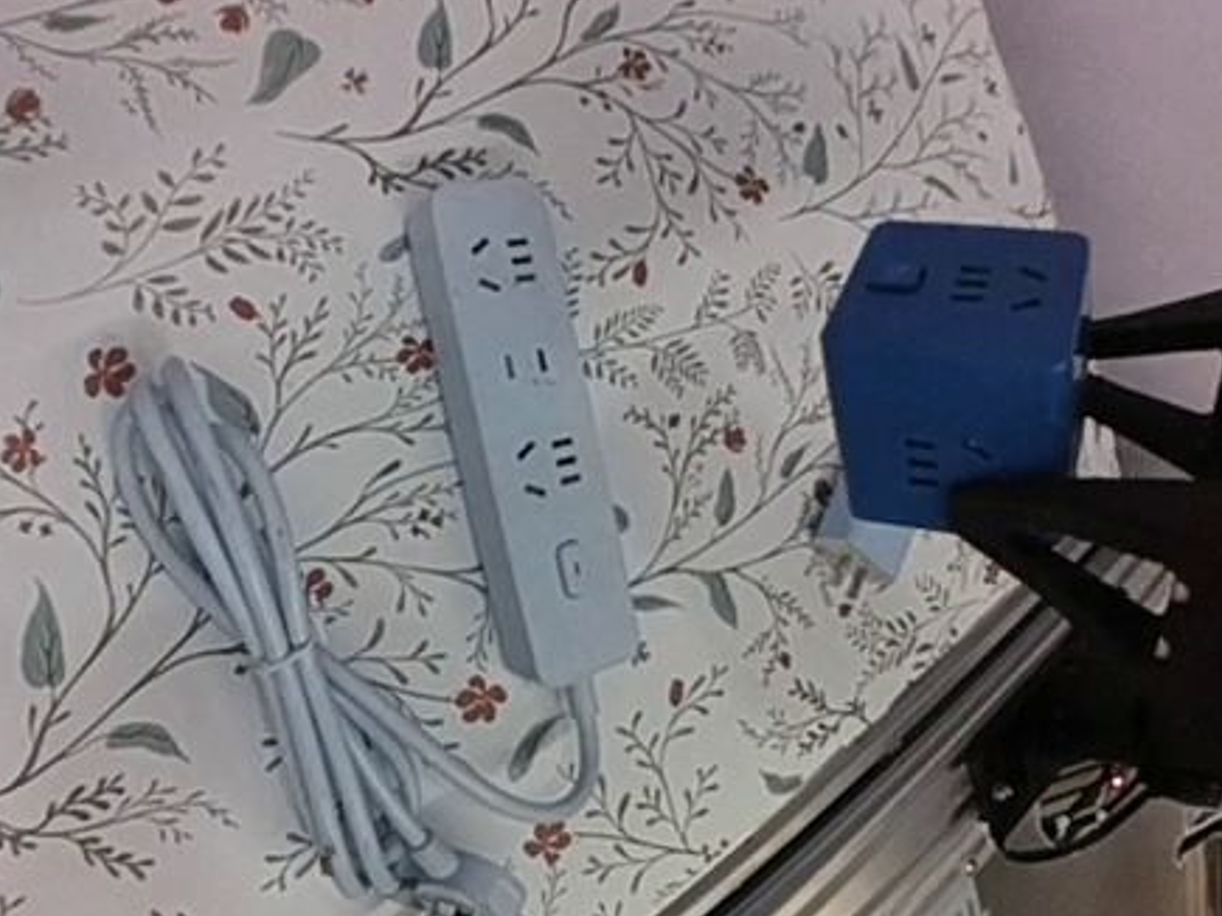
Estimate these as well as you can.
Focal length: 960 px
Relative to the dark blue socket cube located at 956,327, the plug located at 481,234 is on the left in the image.
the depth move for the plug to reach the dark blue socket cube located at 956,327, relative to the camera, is closer
